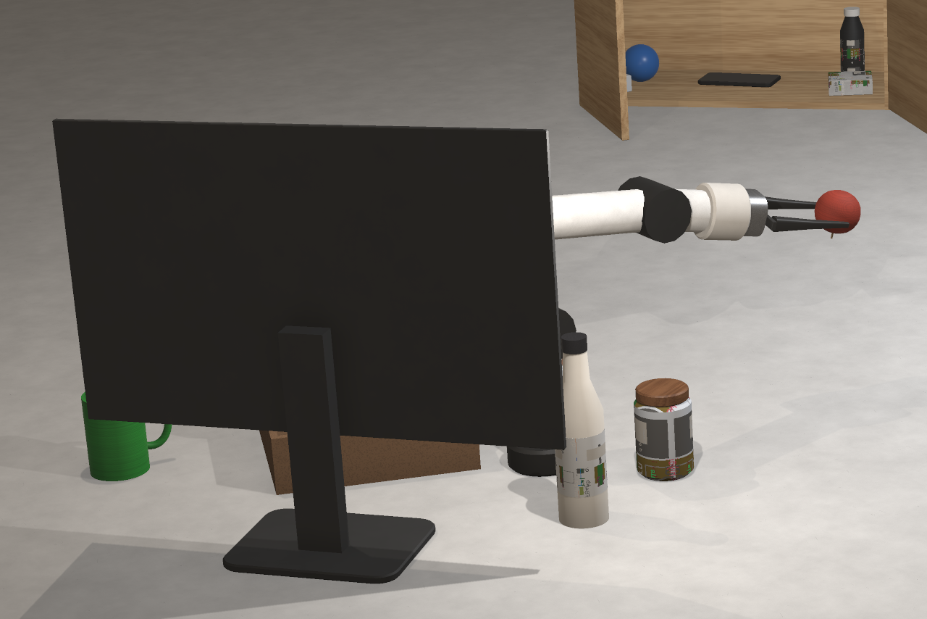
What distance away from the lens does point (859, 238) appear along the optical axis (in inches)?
157.66

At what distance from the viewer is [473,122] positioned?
15.951 feet

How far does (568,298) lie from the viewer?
12.521 feet

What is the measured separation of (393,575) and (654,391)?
0.427 m

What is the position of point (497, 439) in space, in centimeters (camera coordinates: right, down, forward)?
(3.9, 14.7, 286.6)

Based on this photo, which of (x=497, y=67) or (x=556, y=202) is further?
(x=497, y=67)

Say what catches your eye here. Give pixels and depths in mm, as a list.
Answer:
- monitor (317, 301): 2884 mm
- bottle (581, 443): 2963 mm

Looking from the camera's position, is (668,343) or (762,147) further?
(762,147)

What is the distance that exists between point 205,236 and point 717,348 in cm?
93.8

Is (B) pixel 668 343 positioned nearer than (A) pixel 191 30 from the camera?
Yes

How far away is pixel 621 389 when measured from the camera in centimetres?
343.2

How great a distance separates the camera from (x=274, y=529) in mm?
3031

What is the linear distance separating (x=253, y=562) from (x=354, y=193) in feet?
1.498

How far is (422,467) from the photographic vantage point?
10.437 ft

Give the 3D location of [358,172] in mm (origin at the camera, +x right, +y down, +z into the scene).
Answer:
(-116, -152, 2814)

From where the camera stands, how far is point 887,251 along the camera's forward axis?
393.1cm

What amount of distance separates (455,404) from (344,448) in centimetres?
32.5

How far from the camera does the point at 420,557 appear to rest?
2.949 meters
